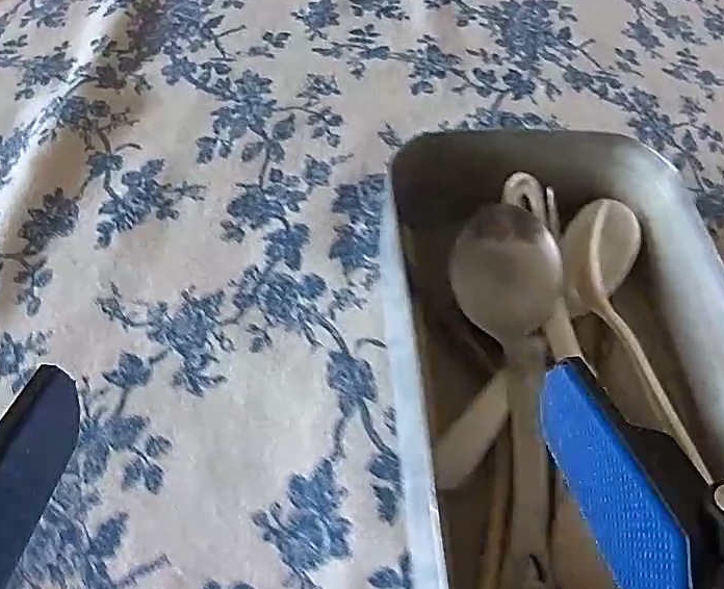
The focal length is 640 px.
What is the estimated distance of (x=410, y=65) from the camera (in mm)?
347

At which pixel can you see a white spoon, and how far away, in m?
[602, 236], 0.255 m

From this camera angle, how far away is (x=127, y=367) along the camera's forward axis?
0.758ft

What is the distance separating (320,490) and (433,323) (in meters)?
0.080

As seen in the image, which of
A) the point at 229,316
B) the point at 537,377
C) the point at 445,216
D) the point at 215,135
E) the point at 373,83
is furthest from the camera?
the point at 373,83

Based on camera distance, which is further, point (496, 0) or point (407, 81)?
point (496, 0)

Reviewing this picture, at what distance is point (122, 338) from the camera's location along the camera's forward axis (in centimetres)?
23.8

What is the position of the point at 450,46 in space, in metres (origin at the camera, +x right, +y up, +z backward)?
(0.056, 0.150, -0.368)

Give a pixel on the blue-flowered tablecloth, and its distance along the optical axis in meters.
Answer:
(158, 134), 0.306 meters

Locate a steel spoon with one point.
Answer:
(507, 259)

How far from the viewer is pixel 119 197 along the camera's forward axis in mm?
278

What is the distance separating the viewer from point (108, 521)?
197mm

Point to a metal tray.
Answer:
(410, 426)

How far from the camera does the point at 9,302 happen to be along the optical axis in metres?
0.241

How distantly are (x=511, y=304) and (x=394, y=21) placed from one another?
0.771ft

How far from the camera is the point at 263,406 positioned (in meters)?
0.227

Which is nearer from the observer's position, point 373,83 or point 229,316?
point 229,316

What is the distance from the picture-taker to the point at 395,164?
226 mm

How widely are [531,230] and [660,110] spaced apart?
18.6cm

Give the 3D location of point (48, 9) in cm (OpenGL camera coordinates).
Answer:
(-21.9, 19.4, -37.5)

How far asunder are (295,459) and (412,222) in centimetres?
11.0
